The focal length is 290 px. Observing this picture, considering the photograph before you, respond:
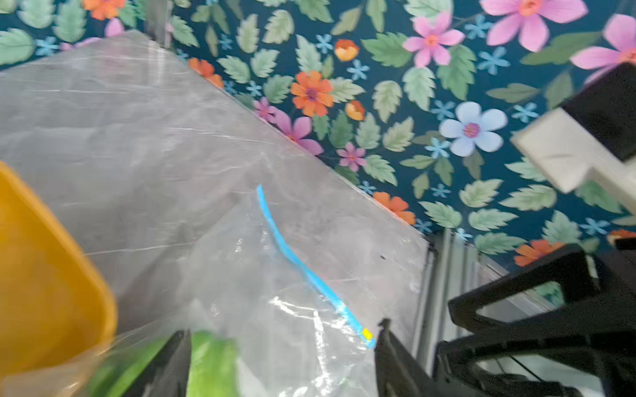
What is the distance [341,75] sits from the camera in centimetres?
49.5

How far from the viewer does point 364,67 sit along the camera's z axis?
1.553 feet

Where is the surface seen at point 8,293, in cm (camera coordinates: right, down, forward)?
(-30.0, 8.7, 25.8)

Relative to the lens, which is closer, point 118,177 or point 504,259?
point 118,177

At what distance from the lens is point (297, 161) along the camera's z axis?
53.0 centimetres

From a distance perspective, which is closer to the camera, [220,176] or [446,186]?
[220,176]

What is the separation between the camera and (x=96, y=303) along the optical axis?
0.813ft

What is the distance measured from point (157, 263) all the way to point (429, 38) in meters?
0.455

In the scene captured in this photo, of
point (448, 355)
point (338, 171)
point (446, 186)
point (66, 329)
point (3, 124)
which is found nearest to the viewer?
point (448, 355)

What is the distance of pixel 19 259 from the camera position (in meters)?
0.272

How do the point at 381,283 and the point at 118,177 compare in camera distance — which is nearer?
the point at 118,177

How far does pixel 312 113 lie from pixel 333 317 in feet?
1.121

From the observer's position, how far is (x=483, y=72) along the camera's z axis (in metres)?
0.413

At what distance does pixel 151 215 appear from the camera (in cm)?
36.1

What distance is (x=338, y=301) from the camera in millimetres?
421

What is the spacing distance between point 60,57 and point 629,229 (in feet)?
2.916

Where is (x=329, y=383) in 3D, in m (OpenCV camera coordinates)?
(0.011, 0.203, 0.361)

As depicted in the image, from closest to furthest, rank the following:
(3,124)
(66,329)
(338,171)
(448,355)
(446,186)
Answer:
(448,355)
(66,329)
(3,124)
(446,186)
(338,171)

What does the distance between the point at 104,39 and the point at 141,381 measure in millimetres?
635

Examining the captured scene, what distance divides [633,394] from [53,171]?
49.5 cm

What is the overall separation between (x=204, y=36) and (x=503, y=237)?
659 mm

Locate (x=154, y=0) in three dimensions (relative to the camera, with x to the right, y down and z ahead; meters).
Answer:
(-0.318, -0.361, 0.514)

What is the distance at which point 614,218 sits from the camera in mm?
457
